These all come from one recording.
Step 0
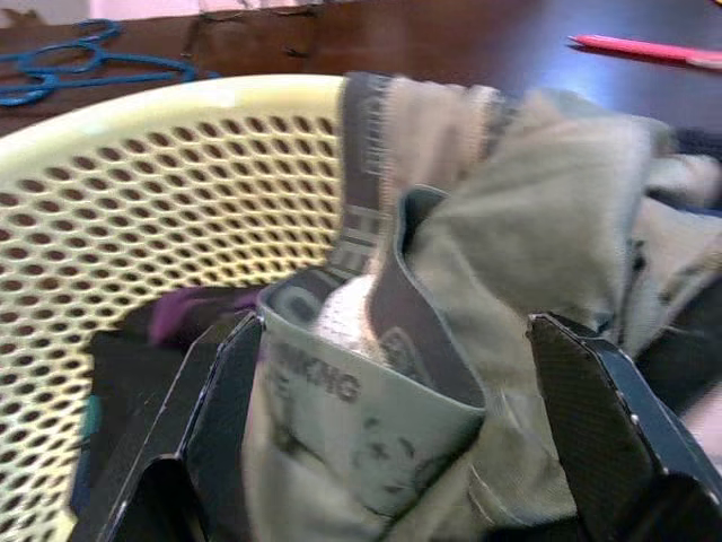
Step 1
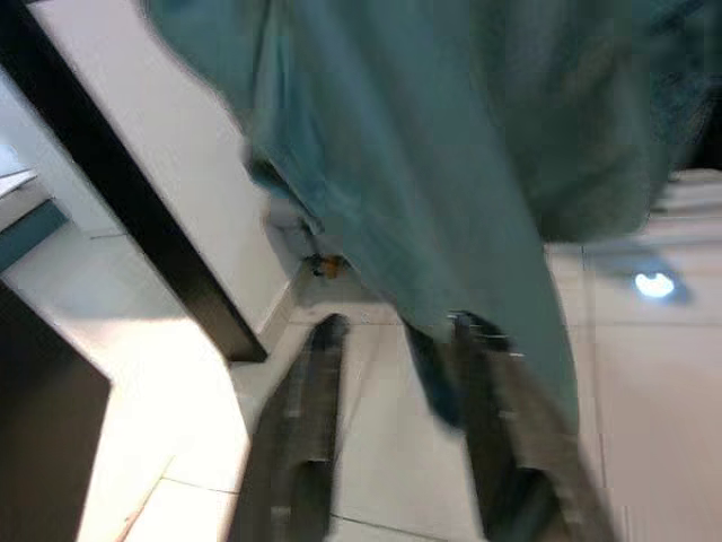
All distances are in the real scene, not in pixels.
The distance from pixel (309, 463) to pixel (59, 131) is 107.2 cm.
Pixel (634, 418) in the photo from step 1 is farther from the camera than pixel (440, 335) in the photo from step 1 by 73.0 cm.
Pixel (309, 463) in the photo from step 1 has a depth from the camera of 7.0 cm.
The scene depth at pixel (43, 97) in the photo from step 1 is 86.7 cm.
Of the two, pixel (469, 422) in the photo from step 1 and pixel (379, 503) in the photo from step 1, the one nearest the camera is pixel (469, 422) in the photo from step 1.
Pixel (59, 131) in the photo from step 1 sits 90.3 cm from the camera.
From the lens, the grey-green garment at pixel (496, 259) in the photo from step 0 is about 13.6 cm away.
